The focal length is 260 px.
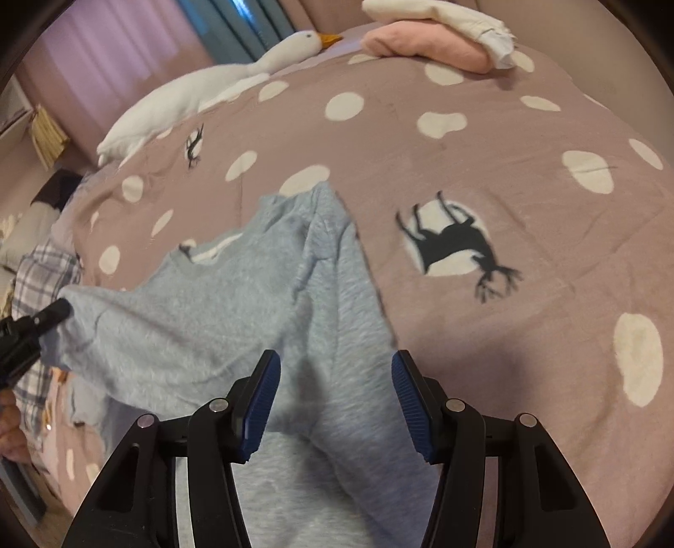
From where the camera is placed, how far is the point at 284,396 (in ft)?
0.504

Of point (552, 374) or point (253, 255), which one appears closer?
point (552, 374)

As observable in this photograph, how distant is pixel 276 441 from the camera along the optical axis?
0.455 ft

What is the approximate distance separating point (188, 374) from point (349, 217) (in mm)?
195

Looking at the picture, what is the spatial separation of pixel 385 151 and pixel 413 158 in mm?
39

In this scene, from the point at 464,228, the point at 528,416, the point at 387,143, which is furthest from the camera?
the point at 387,143

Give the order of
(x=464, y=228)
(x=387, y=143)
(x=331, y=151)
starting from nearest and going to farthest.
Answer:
(x=464, y=228)
(x=387, y=143)
(x=331, y=151)

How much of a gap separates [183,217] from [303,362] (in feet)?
1.193

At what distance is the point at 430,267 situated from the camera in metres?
0.168

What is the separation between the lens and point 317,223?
8.94 inches

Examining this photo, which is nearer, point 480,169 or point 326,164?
point 480,169

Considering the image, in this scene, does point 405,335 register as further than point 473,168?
No

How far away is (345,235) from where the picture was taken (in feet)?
0.678

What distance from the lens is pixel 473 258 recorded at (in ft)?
0.523

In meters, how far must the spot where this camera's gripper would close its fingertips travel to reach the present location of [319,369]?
0.031

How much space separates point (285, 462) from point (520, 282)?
0.185m

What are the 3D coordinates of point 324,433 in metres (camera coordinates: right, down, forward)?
(-0.007, 0.079, 0.128)

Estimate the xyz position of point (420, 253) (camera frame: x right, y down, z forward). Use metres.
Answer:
(0.059, -0.026, 0.177)

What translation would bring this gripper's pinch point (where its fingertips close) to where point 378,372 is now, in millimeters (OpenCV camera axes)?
(22, 9, 9)

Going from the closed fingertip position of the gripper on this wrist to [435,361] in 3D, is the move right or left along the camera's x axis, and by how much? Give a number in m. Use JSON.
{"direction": "right", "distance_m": 0.055}

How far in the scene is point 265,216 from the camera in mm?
256

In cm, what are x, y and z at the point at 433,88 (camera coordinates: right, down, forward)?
(15.3, -31.9, 29.9)

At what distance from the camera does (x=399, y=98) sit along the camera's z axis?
30.9 centimetres

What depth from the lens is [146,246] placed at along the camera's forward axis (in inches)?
15.67

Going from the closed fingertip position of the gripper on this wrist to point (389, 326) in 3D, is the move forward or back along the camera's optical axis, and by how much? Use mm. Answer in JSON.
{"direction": "forward", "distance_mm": 30}

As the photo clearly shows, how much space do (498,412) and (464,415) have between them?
6.5 centimetres

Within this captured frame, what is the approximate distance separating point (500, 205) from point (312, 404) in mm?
201
